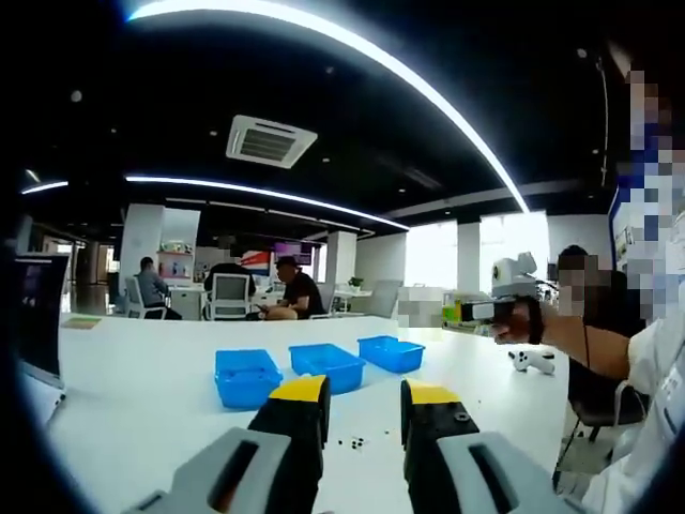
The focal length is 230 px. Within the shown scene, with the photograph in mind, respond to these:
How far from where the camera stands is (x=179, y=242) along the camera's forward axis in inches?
114.10

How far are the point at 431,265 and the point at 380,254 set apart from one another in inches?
52.91

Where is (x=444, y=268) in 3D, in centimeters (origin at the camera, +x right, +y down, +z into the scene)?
(192.4, -21.0, 483.2)

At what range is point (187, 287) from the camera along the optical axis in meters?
2.729

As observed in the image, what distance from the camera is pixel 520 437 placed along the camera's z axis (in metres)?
0.209

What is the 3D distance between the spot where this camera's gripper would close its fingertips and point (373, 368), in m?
0.471

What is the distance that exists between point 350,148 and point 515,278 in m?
2.899

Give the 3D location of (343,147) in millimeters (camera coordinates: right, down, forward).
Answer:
(-208, -1692, 2585)

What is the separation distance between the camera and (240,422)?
258 mm

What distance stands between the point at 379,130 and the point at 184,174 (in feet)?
10.068

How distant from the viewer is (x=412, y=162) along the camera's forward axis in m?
2.923

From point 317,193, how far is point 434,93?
119.51 inches

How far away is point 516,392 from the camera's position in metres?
0.356

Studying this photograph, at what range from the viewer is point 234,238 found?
489.5cm

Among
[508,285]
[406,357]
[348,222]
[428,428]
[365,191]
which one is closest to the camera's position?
[428,428]

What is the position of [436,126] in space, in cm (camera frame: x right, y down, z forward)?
(88.6, -173.2, 206.8)

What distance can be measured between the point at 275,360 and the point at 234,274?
2.125m

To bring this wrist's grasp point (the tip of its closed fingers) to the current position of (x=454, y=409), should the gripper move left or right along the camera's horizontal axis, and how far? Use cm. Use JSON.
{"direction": "right", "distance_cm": 4.1}

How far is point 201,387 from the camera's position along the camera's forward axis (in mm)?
329

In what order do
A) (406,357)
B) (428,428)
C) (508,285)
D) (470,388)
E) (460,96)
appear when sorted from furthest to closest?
(460,96) > (406,357) > (470,388) > (508,285) > (428,428)

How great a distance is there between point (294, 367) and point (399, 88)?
229.4 centimetres

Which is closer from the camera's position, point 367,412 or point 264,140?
point 367,412

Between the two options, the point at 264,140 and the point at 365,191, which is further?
the point at 365,191

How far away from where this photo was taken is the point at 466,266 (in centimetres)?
458.7

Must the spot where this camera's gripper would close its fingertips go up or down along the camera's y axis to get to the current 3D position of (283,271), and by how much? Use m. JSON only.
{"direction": "up", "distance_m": 0.118}

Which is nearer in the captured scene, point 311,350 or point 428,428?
point 428,428

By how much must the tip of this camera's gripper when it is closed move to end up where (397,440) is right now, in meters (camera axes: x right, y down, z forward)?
(0.058, 0.182, 0.134)
